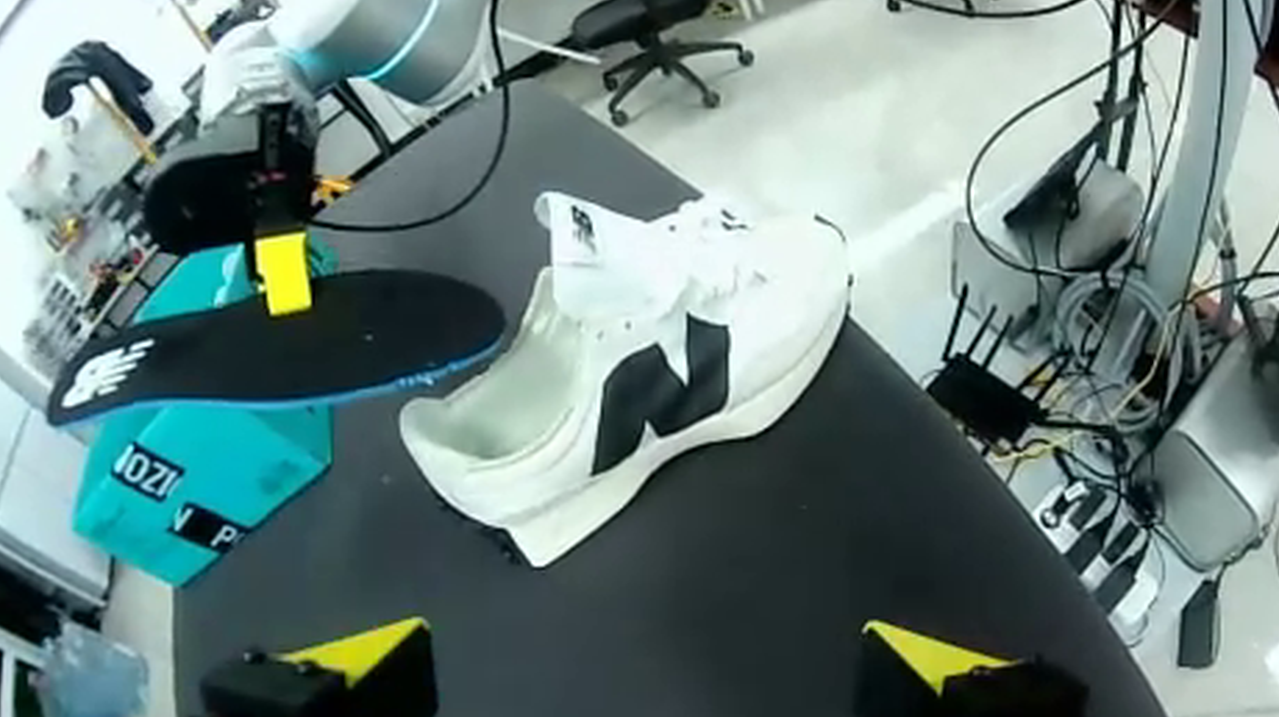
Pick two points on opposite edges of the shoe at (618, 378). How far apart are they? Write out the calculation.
Real size ~ 22.9 cm
Opposite edges: (512, 541), (726, 213)
Size in the image = sqrt((726 - 512)**2 + (541 - 213)**2) = 392 px
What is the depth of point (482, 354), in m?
0.258
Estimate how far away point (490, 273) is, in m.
0.539
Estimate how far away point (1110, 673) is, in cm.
20.0
